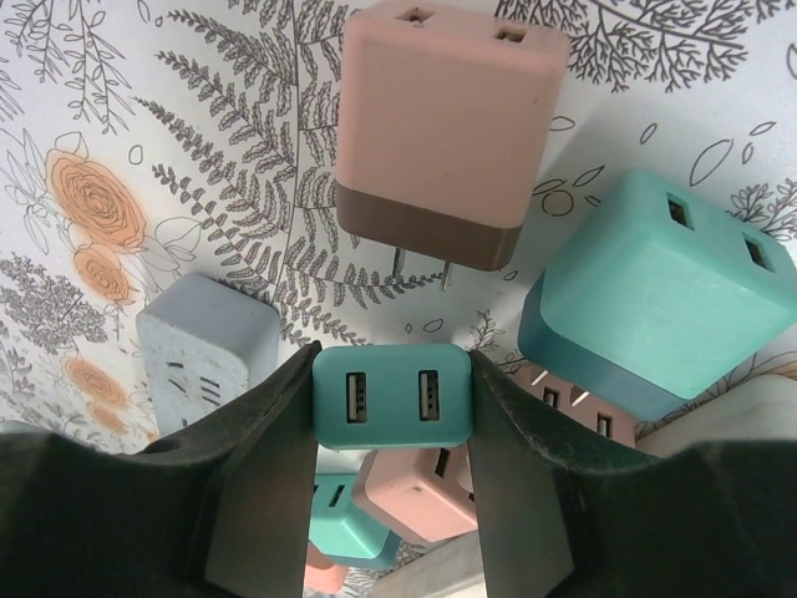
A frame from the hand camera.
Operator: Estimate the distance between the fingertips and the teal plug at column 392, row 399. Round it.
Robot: 0.03 m
